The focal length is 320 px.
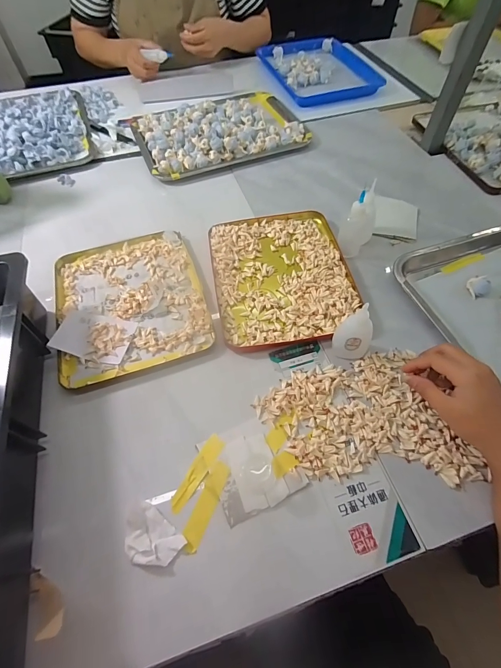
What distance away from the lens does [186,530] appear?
12.49 inches

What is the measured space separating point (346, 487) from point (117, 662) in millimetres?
252

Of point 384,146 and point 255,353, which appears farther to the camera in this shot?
point 384,146

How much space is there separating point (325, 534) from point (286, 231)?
1.419 ft

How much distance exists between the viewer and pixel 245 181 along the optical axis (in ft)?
2.082

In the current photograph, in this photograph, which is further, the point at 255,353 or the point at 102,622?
the point at 255,353

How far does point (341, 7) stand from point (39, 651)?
8.776 ft

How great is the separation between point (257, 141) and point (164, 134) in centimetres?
19.1

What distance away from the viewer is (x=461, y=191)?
1.987ft

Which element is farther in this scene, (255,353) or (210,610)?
(255,353)

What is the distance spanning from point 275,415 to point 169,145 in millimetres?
584

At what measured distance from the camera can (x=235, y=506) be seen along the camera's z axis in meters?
0.326

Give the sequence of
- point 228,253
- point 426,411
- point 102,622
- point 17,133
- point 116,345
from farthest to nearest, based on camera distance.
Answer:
point 17,133 > point 228,253 > point 116,345 > point 426,411 > point 102,622

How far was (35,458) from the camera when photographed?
0.346 m

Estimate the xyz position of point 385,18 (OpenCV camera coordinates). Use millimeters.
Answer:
(781, -1823, 1850)

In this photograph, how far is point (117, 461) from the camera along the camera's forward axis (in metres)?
0.358

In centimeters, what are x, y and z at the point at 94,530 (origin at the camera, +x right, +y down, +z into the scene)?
(-15.5, 19.5, 31.8)

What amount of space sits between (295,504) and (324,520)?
3.2cm

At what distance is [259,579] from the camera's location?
11.77 inches

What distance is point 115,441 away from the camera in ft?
1.212

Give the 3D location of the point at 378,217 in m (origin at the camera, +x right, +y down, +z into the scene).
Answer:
(0.235, -0.212, 0.586)

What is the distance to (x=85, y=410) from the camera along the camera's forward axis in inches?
15.11

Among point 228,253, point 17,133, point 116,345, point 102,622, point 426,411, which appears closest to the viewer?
point 102,622
